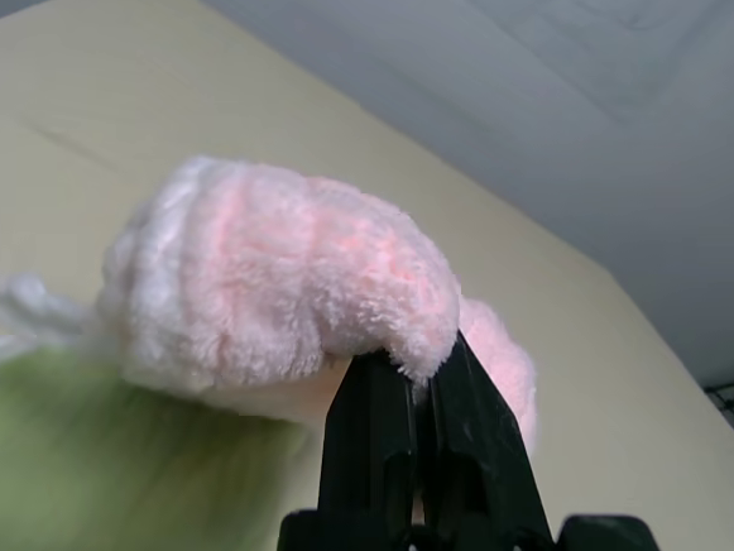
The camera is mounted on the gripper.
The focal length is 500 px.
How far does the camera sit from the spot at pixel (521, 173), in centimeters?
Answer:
Approx. 140.1 centimeters
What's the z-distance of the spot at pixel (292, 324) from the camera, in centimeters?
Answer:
Approx. 10.2 centimeters
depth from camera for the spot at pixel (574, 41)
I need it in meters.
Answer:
Approx. 1.191 meters
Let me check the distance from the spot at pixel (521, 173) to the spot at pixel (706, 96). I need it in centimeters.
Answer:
Approx. 49.1 centimeters
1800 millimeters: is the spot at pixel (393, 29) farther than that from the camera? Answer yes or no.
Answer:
No
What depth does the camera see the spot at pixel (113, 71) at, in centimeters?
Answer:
Approx. 47.5 centimeters
